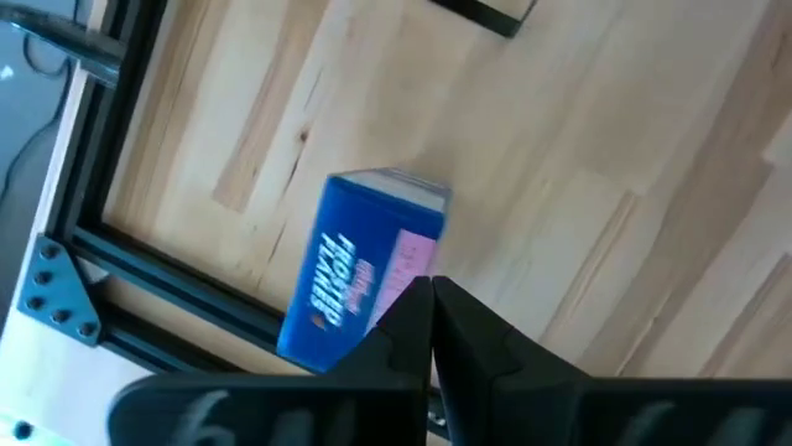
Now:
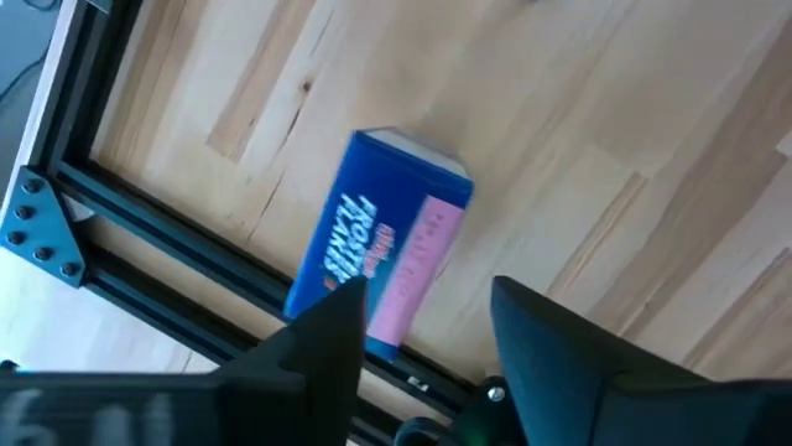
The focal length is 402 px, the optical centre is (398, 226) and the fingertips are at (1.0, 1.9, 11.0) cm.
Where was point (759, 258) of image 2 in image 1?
[761, 265]
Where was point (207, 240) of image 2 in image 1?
[217, 291]
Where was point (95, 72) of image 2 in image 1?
[105, 141]
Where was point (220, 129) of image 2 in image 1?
[224, 183]
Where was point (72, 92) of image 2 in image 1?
[84, 161]
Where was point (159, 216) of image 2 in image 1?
[169, 271]
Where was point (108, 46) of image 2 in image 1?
[115, 116]
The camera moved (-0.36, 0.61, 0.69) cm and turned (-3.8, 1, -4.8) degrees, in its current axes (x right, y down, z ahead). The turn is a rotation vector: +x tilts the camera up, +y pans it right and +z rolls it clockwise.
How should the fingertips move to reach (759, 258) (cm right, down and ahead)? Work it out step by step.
Match in image 1: (761, 265)
Lens distortion: small
Without the rotation = (761, 265) rotated by (3.8, -1, 4.8) degrees = (743, 267)
Disparity in x = 743 − 759 = -16 px
Pixels from centre = 743 − 398 = 345 px
Depth = (focal length × move right − pixels from centre × move ahead) / disparity = (402 × (-0.36) − 345 × 0.69) / (-16) = (-144.72 − 238.05) / (-16) = -382.77 / (-16) = 23.9 cm
Right of the camera ≈ 21.7 cm
Down from the camera ≈ 1.9 cm
From the fingertips = (right, down, depth) − fingertips = (21.7, 1.9, 23.9) − (1.0, 1.9, 11.0) = (20.7, 0.0, 12.9) cm
If I closed now, would that point be between the fingertips? no
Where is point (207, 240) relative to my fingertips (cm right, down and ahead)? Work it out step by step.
Match in image 1: (217, 291)
Lens distortion: small
Without the rotation = (217, 291) rotated by (3.8, -1, 4.8) degrees = (206, 249)
Disparity in y = 249 − 240 = 9 px, too small to triangulate
Depth ≈ 26.3 cm
Right of the camera = (x − centre x) × depth / focal length = (207 − 398) × 26.3 / 402 = -12.5 cm
Down from the camera = (y − centre y) × depth / focal length = (240 − 226) × 26.3 / 402 = 0.9 cm
From the fingertips = (right, down, depth) − fingertips = (-12.5, 0.9, 26.3) − (1.0, 1.9, 11.0) = (-13.5, -1.0, 15.3) cm
If I closed now, would that point be between the fingertips? no
